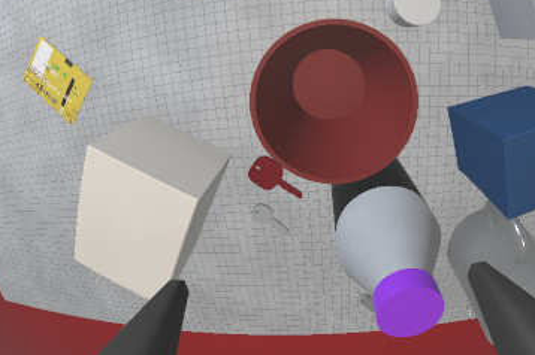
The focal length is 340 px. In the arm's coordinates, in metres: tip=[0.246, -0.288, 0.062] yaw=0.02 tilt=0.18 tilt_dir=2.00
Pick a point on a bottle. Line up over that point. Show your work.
Bottle: at (390, 248)
Where the gripper would land: (325, 160)
Gap right in the picture ≈ 0.028 m
Gap up in the picture ≈ -0.020 m
Picture right, in the arm's axes = (cos(yaw), sin(yaw)) = (cos(0.02), sin(0.02)) = (1.000, 0.020)
Picture up, in the arm's axes = (-sin(yaw), cos(yaw)) = (-0.020, 1.000)
Move = gap right · picture right + gap up · picture up = 0.028 · (1.000, 0.020) + (-0.020) · (-0.020, 1.000) = (0.028, -0.019) m
New position = tip + move = (0.246, -0.288) + (0.028, -0.019) = (0.274, -0.307) m
Distance to move = √(0.028² + (-0.019)²) = 0.034 m
Lined up before the move (within 0.02 m)? 0.034 ≥ 0.02, so no
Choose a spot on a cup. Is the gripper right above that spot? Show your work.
Cup: at (334, 100)
Where the gripper would land: (325, 160)
Gap right in the picture ≈ 0.008 m
Gap up in the picture ≈ 0.025 m
Picture right, in the arm's axes = (cos(yaw), sin(yaw)) = (cos(0.02), sin(0.02)) = (1.000, 0.020)
Picture up, in the arm's axes = (-sin(yaw), cos(yaw)) = (-0.020, 1.000)
Move = gap right · picture right + gap up · picture up = 0.008 · (1.000, 0.020) + 0.025 · (-0.020, 1.000) = (0.007, 0.025) m
New position = tip + move = (0.246, -0.288) + (0.007, 0.025) = (0.253, -0.263) m
Distance to move = √(0.007² + 0.025²) = 0.026 m
Lined up (within 0.02 m)? 0.026 ≥ 0.02, so no
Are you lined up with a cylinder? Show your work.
Cylinder: at (413, 3)
Where the gripper would land: (325, 160)
Gap right in the picture ≈ 0.064 m
Gap up in the picture ≈ 0.100 m
Picture right, in the arm's axes = (cos(yaw), sin(yaw)) = (cos(0.02), sin(0.02)) = (1.000, 0.020)
Picture up, in the arm's axes = (-sin(yaw), cos(yaw)) = (-0.020, 1.000)
Move = gap right · picture right + gap up · picture up = 0.064 · (1.000, 0.020) + 0.100 · (-0.020, 1.000) = (0.062, 0.101) m
New position = tip + move = (0.246, -0.288) + (0.062, 0.101) = (0.308, -0.187) m
Distance to move = √(0.062² + 0.101²) = 0.119 m
Lined up (within 0.02 m)? 0.119 ≥ 0.02, so no
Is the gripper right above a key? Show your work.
Key: at (269, 175)
Where the gripper would land: (325, 160)
Gap right in the picture ≈ -0.047 m
Gap up in the picture ≈ -0.037 m
Picture right, in the arm's axes = (cos(yaw), sin(yaw)) = (cos(0.02), sin(0.02)) = (1.000, 0.020)
Picture up, in the arm's axes = (-sin(yaw), cos(yaw)) = (-0.020, 1.000)
Move = gap right · picture right + gap up · picture up = -0.047 · (1.000, 0.020) + (-0.037) · (-0.020, 1.000) = (-0.046, -0.038) m
New position = tip + move = (0.246, -0.288) + (-0.046, -0.038) = (0.200, -0.326) m
Distance to move = √((-0.046)² + (-0.038)²) = 0.060 m
Lined up (within 0.02 m)? 0.060 ≥ 0.02, so no
